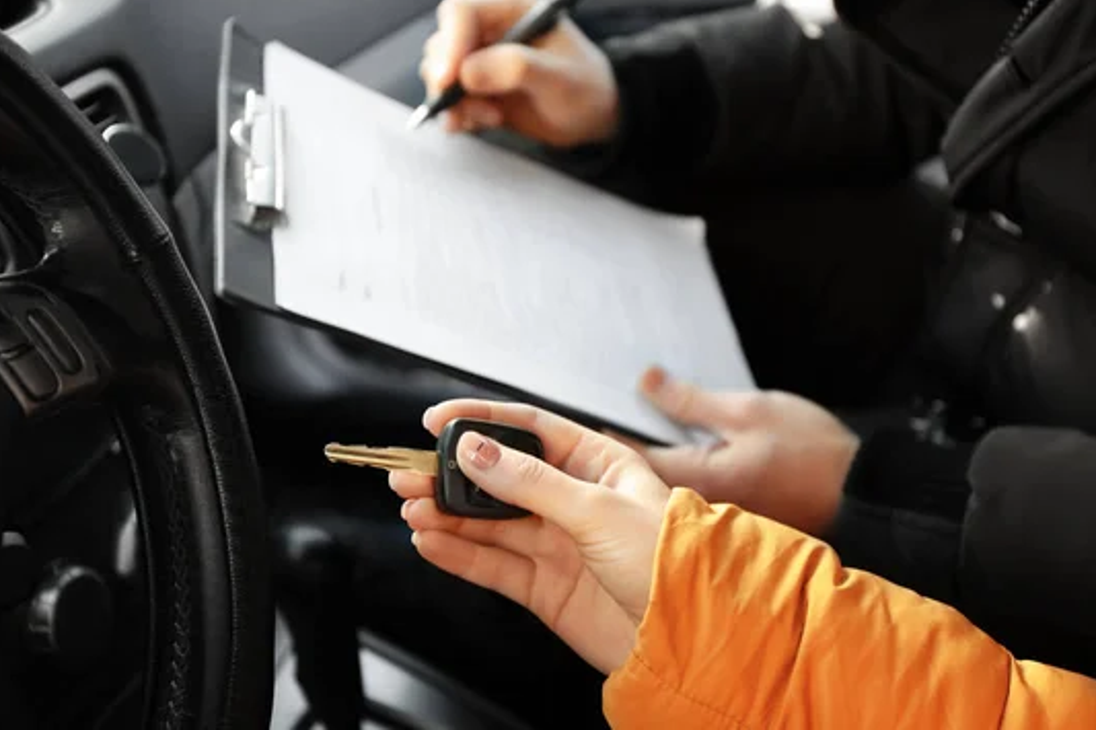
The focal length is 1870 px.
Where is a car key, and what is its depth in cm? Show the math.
Pixel: (447, 465)
Opposite edges: (327, 455), (541, 457)
Apparent span = √((541 - 327)² + (457 - 455)²) = 214 px
True span ≈ 8.4 cm
Depth = focal length · true span / apparent span = 1870 · 8.4 / 214 = 73.4 cm
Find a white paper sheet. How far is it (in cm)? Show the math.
Pixel: (488, 258)
Opposite edges: (286, 159), (751, 385)
Apparent span = √((751 - 286)² + (385 - 159)²) = 517 px
True span ≈ 24.9 cm
Depth = focal length · true span / apparent span = 1870 · 24.9 / 517 = 90.1 cm
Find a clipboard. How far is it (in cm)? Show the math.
Pixel: (272, 206)
Opposite edges: (218, 153), (749, 379)
Apparent span = √((749 - 218)² + (379 - 153)²) = 577 px
True span ≈ 25.2 cm
Depth = focal length · true span / apparent span = 1870 · 25.2 / 577 = 81.7 cm
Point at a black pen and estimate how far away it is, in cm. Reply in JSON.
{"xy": [513, 38], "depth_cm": 100.2}
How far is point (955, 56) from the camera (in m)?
0.950
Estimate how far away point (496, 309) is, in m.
0.863
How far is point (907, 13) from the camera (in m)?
0.952
